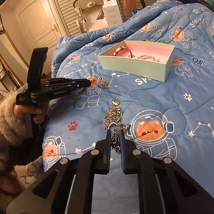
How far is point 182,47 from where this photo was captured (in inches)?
10.03

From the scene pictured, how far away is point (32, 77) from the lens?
14.0 centimetres

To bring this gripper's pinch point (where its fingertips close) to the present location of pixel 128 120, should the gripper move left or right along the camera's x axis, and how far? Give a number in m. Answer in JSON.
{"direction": "right", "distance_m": 0.027}

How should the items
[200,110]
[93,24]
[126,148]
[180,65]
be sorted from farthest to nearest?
1. [93,24]
2. [180,65]
3. [200,110]
4. [126,148]

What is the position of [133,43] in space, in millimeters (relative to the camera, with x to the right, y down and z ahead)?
(95, -236, 315)

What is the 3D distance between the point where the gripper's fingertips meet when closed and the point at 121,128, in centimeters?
3.7

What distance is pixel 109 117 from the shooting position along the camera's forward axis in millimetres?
185

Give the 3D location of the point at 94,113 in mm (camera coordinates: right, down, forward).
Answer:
(-25, 12, 199)

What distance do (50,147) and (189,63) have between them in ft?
1.435

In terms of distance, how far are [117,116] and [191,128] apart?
0.139 m

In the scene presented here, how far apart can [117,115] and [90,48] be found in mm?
405

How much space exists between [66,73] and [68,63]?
8.3 cm

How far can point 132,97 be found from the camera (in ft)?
0.651

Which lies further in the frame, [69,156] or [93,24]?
[93,24]

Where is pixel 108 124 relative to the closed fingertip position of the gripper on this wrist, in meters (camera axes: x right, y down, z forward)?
(-0.008, -0.005, 0.047)

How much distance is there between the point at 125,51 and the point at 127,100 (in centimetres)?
27.1

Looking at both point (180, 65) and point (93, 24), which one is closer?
point (180, 65)

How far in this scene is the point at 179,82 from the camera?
0.189 metres

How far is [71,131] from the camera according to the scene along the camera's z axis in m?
0.180

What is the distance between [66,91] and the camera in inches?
7.20

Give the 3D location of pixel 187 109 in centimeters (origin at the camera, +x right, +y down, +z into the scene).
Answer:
(15.4, 0.5, 14.8)

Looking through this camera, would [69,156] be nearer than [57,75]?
Yes

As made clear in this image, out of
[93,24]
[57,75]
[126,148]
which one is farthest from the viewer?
[93,24]

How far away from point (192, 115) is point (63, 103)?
0.939 feet

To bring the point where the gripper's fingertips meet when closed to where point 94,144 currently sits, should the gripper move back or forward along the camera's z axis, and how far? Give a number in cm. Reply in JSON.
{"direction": "forward", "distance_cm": 2.9}

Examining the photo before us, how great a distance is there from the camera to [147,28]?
1.031 feet

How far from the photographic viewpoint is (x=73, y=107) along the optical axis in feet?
0.733
